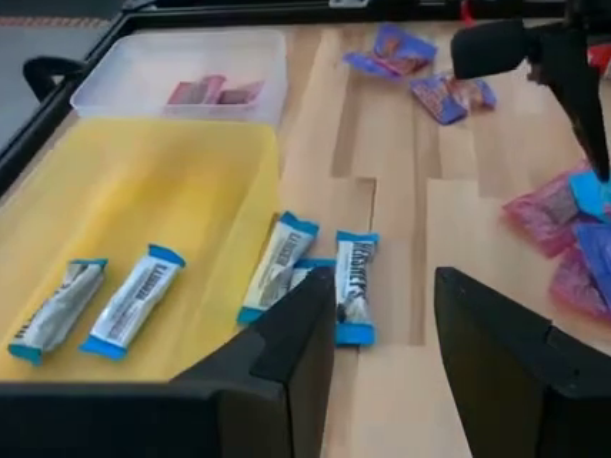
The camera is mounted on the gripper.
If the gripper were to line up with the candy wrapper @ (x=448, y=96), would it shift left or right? right
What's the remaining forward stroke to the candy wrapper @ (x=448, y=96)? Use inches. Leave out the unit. 15
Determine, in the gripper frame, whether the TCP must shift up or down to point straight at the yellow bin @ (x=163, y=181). down
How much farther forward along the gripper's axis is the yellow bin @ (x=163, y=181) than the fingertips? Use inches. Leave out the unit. 13
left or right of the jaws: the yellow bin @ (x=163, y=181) left
